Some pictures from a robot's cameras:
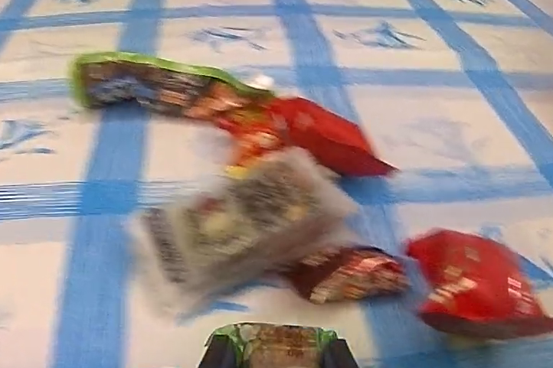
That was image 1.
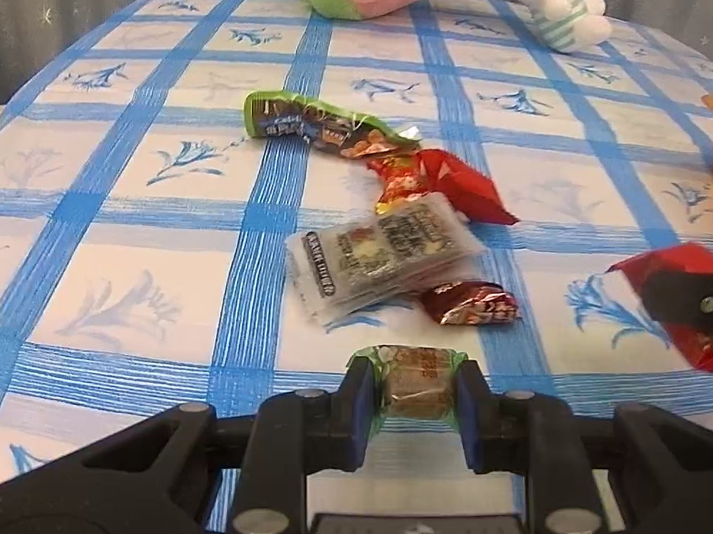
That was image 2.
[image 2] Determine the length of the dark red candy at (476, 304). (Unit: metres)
0.043
